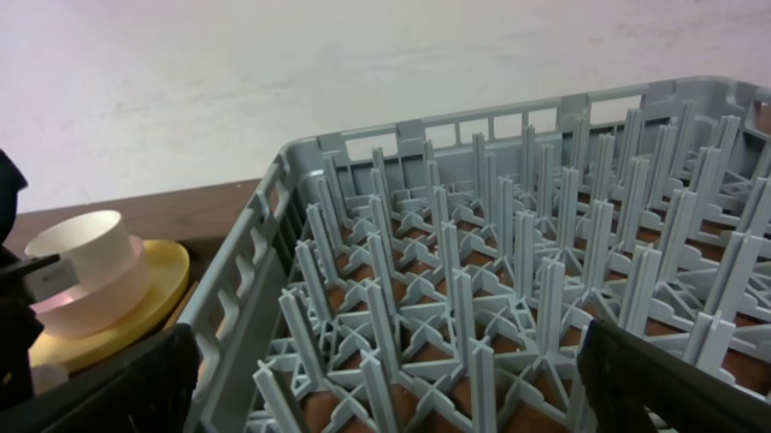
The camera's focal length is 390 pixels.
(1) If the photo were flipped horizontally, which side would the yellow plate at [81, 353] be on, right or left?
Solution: right
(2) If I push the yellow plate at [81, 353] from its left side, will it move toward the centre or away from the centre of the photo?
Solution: toward the centre
